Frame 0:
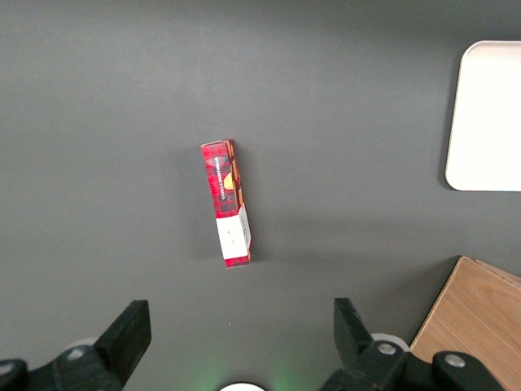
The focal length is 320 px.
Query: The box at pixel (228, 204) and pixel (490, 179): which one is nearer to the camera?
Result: the box at pixel (228, 204)
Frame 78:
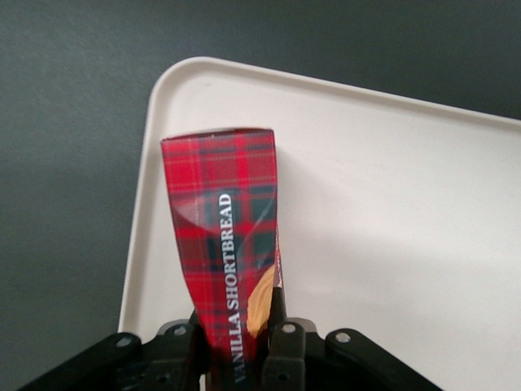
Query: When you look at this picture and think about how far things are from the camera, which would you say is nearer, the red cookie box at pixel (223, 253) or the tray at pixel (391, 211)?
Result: the red cookie box
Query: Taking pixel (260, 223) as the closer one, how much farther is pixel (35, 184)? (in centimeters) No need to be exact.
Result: roughly 10 cm
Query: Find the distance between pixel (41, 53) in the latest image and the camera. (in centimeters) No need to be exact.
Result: roughly 21 cm
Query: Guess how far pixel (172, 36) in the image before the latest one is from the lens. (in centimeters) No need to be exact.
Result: roughly 56 cm
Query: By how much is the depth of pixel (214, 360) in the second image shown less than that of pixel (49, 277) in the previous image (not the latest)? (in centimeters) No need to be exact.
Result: 55 cm
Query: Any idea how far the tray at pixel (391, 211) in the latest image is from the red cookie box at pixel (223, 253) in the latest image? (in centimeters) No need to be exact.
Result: roughly 16 cm
